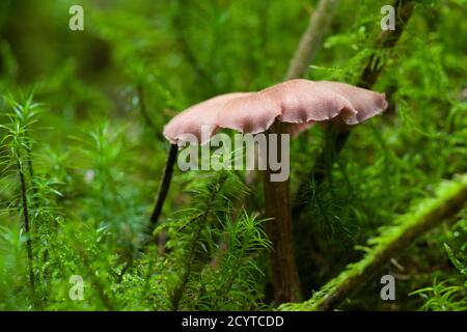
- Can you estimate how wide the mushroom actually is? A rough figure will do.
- Roughly 6 cm
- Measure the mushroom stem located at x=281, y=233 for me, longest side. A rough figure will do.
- Roughly 5 cm
